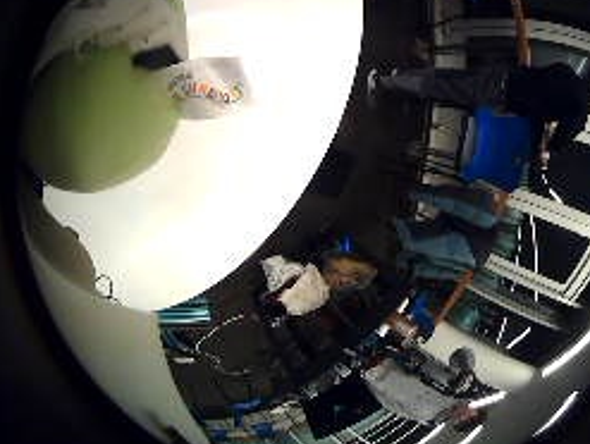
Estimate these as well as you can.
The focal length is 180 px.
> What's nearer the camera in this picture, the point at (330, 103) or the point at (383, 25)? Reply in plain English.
It looks like the point at (330, 103) is nearer.
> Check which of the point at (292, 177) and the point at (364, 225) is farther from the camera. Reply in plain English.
It's the point at (364, 225).
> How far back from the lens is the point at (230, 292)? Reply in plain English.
132.5 centimeters.
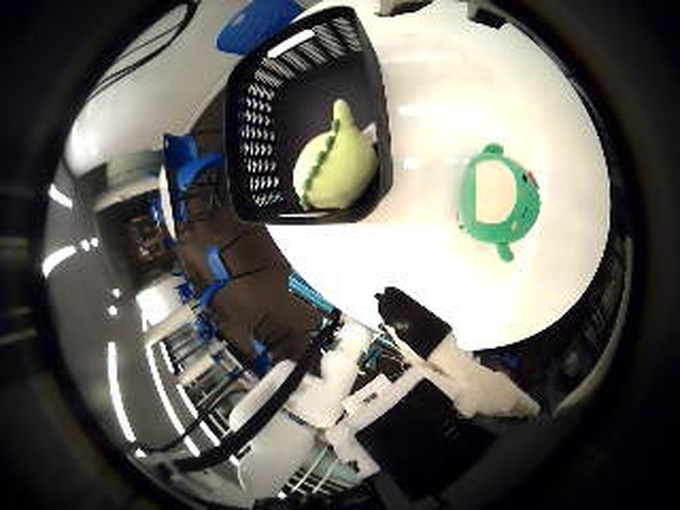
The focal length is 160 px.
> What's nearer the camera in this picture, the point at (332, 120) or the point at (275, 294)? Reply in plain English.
It looks like the point at (332, 120) is nearer.
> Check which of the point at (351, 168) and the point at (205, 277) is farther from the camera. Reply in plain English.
It's the point at (205, 277).
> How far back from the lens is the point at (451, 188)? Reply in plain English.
21.8 centimeters.
